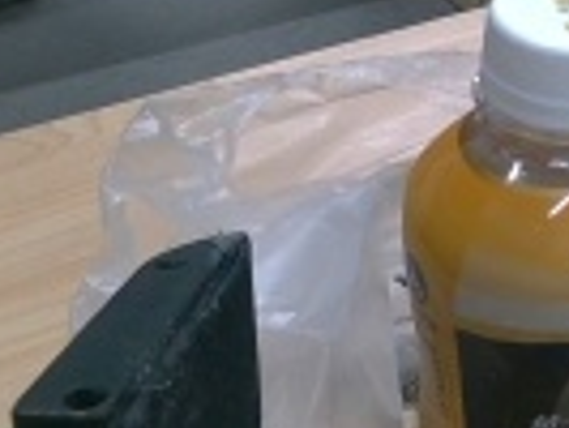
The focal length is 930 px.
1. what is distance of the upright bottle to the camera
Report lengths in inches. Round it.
about 6 in
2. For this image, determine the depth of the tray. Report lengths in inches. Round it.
can't see any tray
